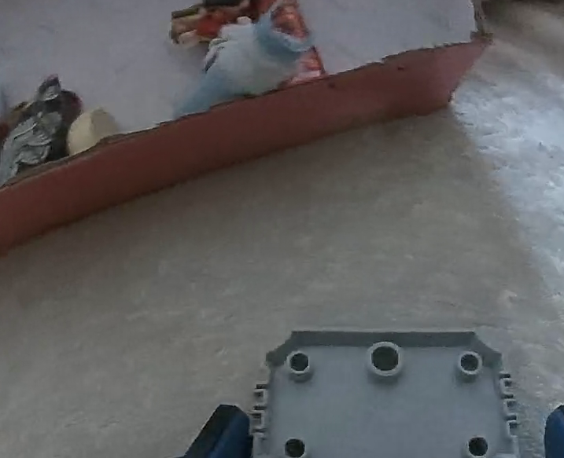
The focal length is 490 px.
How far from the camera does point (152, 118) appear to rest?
192 millimetres

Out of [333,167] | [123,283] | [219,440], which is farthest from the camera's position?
[333,167]

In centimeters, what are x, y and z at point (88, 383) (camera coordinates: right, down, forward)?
(-6.2, 4.5, 13.7)

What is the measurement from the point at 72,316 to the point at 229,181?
0.245ft

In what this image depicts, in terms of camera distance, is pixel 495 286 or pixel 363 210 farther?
pixel 363 210

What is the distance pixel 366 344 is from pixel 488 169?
9.2 cm

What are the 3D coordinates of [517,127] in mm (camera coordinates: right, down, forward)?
(98, -46, 186)

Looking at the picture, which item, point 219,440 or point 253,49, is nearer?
point 219,440

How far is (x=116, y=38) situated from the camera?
0.671 ft

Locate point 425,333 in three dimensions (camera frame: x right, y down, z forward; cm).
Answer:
(3.8, 2.7, 12.0)

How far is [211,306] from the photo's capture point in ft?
0.486

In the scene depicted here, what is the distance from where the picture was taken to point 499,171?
0.170m

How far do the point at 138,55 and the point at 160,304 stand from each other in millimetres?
116

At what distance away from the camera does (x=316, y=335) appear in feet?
0.413

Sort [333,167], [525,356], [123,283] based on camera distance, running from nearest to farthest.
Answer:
1. [525,356]
2. [123,283]
3. [333,167]

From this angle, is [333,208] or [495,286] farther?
[333,208]

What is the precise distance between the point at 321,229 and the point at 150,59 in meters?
0.113

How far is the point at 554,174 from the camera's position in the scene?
0.547 feet

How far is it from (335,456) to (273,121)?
0.109 meters

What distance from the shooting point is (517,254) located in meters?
0.145

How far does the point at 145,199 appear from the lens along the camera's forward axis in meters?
0.181

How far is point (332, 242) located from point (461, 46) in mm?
82

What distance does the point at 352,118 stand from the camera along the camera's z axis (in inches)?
7.08
